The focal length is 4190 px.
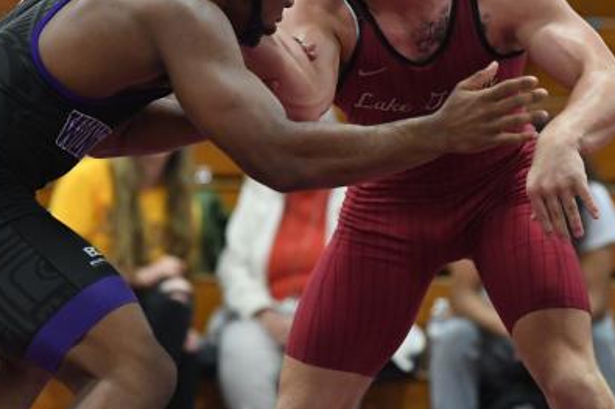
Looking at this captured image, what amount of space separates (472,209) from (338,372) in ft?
1.44

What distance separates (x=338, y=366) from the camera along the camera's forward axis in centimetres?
864

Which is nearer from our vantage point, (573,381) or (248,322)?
(573,381)

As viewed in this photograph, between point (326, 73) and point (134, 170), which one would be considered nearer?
point (326, 73)

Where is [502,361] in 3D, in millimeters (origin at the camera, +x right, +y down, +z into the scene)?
(609, 492, 13114)

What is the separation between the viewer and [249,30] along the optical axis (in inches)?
301

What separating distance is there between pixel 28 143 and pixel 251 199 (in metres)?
6.13

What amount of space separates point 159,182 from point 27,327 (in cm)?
659

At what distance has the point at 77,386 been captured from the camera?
285 inches

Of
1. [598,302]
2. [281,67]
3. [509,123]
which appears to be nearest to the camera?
[509,123]

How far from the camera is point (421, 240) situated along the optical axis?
8.68 m

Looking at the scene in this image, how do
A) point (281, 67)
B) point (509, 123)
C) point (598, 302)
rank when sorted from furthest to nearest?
1. point (598, 302)
2. point (281, 67)
3. point (509, 123)

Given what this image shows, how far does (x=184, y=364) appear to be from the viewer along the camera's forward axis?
13329 mm

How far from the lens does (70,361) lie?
715 centimetres

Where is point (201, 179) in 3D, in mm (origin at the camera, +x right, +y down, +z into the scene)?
(-376, -88, 14863)

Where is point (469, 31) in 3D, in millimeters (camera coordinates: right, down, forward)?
(331, -353, 8557)

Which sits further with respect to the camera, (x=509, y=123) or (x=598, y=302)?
(x=598, y=302)

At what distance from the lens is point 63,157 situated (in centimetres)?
754

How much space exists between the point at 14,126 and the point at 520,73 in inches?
94.5

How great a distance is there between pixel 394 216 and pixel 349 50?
36 centimetres

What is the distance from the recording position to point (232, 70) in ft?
23.3

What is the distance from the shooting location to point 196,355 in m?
13.4

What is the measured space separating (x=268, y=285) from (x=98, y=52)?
626 cm
